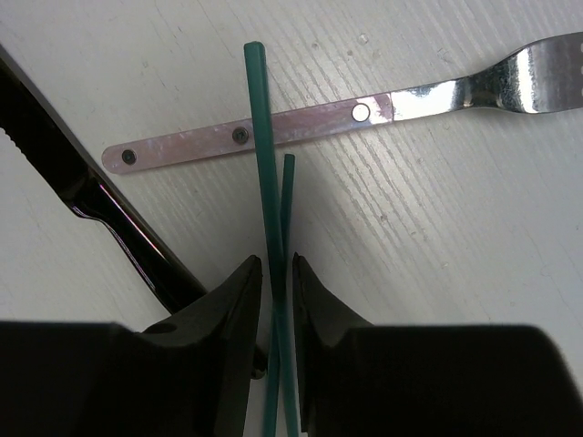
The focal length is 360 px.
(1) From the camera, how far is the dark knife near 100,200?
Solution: approximately 14.6 cm
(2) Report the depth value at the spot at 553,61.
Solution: approximately 12.0 cm
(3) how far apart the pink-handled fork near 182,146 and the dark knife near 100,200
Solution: approximately 4.2 cm
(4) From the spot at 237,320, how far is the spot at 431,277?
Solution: approximately 9.9 cm
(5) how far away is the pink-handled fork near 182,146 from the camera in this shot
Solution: approximately 14.1 cm
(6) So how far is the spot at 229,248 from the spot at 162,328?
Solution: approximately 7.9 cm
